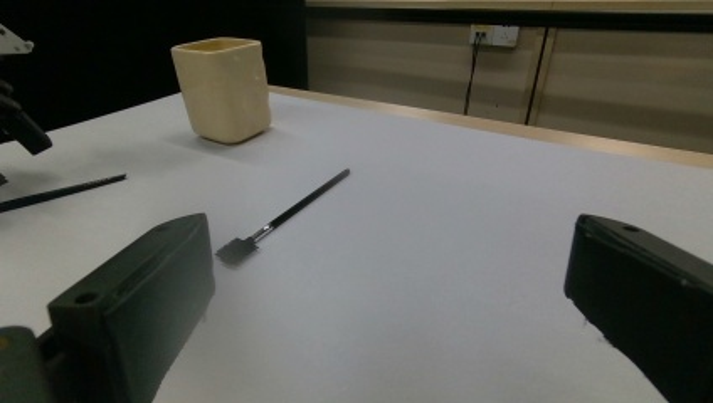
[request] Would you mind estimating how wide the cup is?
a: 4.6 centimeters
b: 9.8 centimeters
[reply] b
